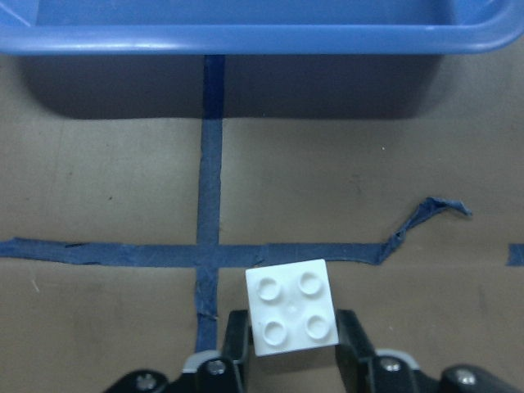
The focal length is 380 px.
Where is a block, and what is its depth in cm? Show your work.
Location: (291, 313)
Opposite edges: (285, 264), (297, 349)
Apparent size = √((297 − 285)² + (349 − 264)²) = 86 px
True size ≈ 3.2 cm
Distance = focal length × true size ÷ apparent size = 380 × 3.2 ÷ 86 = 14.1 cm
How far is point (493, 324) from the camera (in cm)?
16.4
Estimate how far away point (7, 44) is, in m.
0.158
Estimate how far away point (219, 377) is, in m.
0.108
